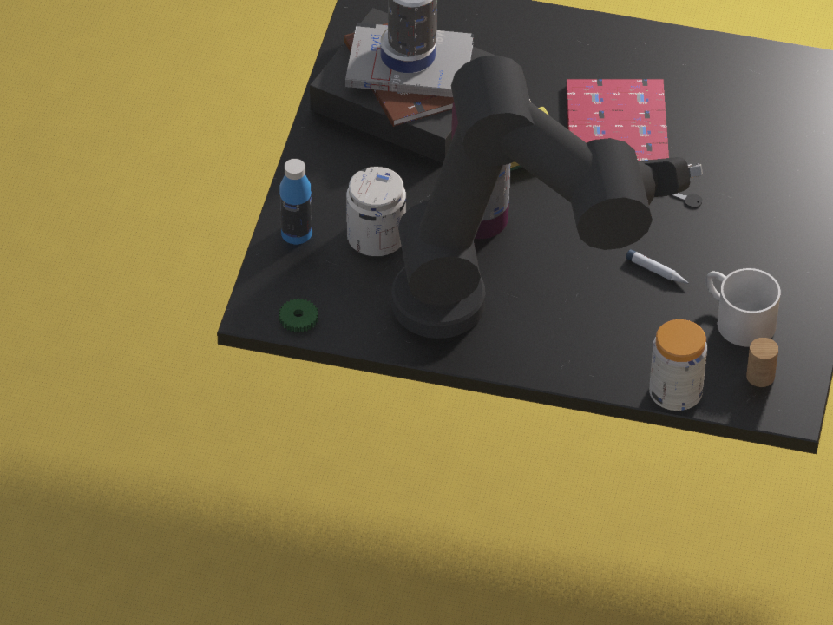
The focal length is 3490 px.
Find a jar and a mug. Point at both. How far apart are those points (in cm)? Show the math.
Jar: at (375, 211), depth ≈ 512.8 cm
Mug: at (746, 305), depth ≈ 513.9 cm
Gap in the image plane ≈ 56.3 cm
Depth gap = 513.9 − 512.8 = 1.1 cm
Total distance = √(gap in the image plane² + depth gap²) = √(56.3² + 1.1²) = 56.3 cm
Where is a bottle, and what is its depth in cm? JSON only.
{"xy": [295, 203], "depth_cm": 515.2}
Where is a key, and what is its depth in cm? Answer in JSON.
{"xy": [690, 200], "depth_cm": 528.0}
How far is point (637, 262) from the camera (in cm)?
518.8
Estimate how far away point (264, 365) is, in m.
5.997
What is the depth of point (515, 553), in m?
5.732
